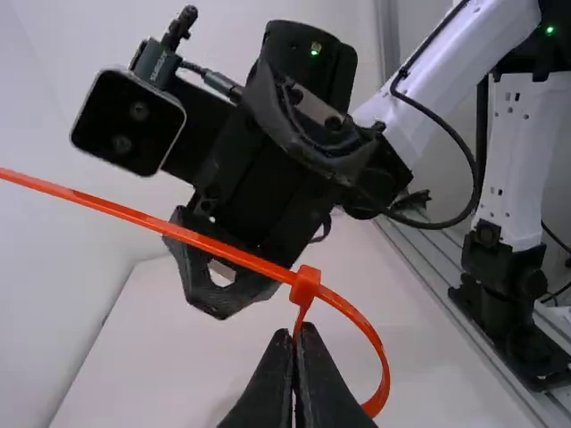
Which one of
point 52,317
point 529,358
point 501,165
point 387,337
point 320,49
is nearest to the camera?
point 320,49

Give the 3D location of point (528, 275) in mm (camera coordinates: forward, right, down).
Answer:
(408, 278, 69)

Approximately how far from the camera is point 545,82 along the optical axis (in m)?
0.336

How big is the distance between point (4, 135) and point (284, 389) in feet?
2.591

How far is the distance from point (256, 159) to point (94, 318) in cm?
75.2

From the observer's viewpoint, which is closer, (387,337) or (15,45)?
(387,337)

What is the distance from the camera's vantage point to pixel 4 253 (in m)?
0.563

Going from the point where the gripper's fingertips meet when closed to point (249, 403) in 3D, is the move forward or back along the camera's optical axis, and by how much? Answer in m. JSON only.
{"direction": "back", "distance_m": 0.037}

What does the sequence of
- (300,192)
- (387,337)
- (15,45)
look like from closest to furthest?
(300,192) < (387,337) < (15,45)

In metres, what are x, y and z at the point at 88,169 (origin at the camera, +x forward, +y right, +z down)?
(0.878, -0.520, -0.121)

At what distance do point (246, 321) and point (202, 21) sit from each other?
663mm

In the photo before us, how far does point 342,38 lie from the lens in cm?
83.4

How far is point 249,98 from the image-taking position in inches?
5.99

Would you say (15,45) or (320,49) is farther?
(15,45)

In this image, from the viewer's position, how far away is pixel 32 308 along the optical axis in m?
0.592

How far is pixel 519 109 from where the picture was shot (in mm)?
361

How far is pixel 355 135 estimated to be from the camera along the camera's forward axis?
0.158 meters

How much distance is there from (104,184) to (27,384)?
1.655 ft

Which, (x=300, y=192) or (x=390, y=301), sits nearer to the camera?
(x=300, y=192)

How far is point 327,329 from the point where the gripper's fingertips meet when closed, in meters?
0.546

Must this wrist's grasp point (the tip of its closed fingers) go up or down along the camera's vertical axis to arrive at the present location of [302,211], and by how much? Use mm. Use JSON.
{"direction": "up", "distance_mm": 37}

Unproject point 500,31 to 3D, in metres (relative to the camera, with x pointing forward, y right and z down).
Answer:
(0.293, 0.177, -0.158)

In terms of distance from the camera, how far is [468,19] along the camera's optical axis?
287 millimetres

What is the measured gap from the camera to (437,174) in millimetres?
969

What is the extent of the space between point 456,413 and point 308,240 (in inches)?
15.60

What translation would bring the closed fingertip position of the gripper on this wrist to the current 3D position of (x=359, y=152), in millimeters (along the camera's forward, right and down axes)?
(58, 28, -63)

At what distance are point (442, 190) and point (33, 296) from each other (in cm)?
95.3
